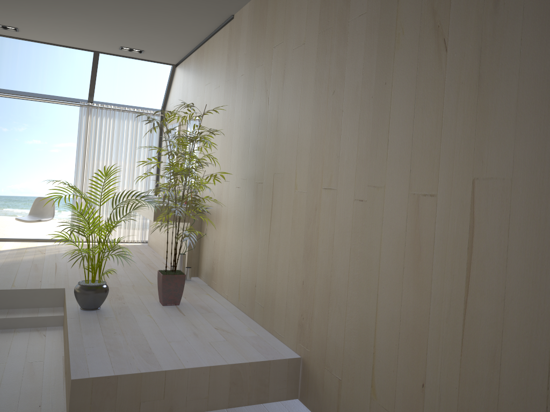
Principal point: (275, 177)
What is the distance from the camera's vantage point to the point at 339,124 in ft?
9.25

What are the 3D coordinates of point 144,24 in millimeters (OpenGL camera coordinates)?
(-1449, 1699, -5290)

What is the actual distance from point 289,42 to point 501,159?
213cm

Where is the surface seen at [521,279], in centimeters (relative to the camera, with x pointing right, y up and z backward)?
(86, -36, -166)

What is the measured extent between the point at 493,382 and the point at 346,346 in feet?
3.18

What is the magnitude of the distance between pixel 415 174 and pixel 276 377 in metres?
1.61

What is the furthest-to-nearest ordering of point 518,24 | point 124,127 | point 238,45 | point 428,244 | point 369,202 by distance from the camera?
point 124,127 → point 238,45 → point 369,202 → point 428,244 → point 518,24

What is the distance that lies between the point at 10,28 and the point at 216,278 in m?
4.08

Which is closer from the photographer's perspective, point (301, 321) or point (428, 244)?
point (428, 244)

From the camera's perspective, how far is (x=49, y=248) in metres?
6.43

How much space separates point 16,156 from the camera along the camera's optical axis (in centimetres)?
1584

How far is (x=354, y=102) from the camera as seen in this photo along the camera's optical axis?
8.85 feet

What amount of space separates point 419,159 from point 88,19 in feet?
14.4

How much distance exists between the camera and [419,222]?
215cm

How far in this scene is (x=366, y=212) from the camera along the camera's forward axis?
99.0 inches

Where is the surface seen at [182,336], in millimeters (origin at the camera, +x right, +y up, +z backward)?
(-633, -1091, -3267)

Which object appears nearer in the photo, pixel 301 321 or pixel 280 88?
pixel 301 321

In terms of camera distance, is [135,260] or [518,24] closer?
[518,24]

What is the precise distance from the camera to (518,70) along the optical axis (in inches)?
68.3

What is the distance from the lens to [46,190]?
16.2m

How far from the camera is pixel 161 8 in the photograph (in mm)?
4741

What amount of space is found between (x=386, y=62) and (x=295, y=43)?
1.15 meters

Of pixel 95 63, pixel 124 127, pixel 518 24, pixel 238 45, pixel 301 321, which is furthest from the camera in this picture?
pixel 124 127
